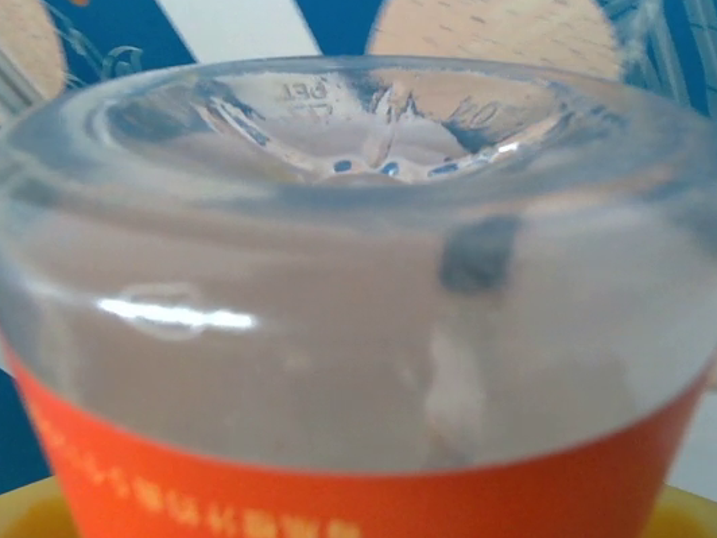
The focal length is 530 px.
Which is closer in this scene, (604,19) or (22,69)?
(604,19)

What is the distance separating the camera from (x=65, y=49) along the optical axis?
0.52m

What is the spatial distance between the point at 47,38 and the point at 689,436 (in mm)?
721

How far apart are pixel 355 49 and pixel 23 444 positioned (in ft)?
1.87

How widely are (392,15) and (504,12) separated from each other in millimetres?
75

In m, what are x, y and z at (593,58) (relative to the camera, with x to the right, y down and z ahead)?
(0.145, -0.130, 0.330)

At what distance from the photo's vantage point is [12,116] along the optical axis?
58.9cm

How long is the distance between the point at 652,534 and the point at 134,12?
515 millimetres

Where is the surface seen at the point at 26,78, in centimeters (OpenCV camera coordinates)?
(-36.8, -21.0, 57.9)

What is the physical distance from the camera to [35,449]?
1.999 ft

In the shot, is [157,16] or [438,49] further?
[157,16]

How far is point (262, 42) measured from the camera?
0.42 m

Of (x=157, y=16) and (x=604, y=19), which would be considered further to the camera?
(x=157, y=16)

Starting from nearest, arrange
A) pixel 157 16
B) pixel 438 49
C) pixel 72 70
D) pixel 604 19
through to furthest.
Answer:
pixel 604 19 → pixel 438 49 → pixel 157 16 → pixel 72 70

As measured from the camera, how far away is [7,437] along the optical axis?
0.59 metres

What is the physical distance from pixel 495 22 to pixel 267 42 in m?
0.18

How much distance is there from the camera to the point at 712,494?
1.455 feet

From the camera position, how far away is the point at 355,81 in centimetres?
14.5

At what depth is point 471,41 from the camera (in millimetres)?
352

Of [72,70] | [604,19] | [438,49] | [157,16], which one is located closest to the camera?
[604,19]

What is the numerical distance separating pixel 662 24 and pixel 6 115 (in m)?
0.64

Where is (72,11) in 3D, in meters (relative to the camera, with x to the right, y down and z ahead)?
(-0.262, -0.236, 0.481)

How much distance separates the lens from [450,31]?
35.3 centimetres
